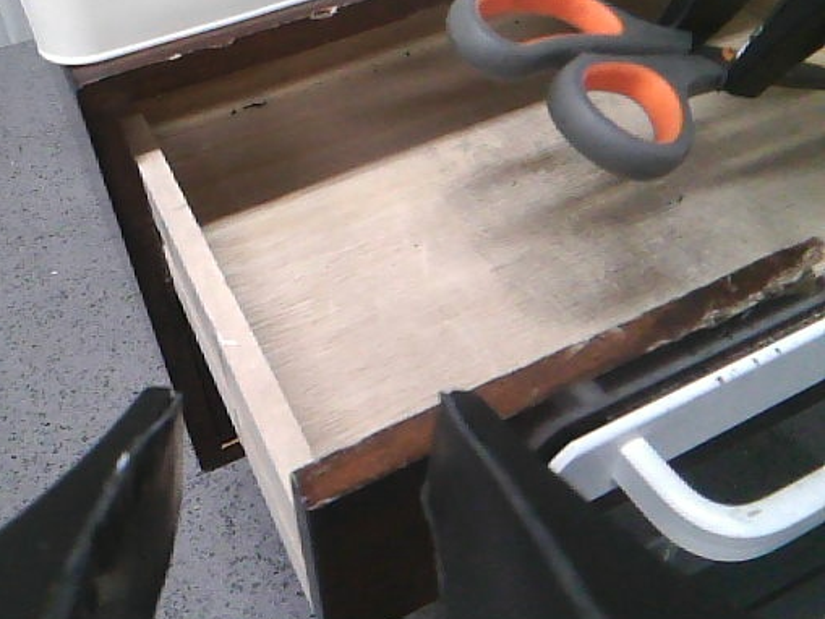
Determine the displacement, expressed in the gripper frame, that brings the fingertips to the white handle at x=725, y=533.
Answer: right 9.0cm / down 5.2cm / forward 4.0cm
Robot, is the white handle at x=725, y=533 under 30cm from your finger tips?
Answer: yes
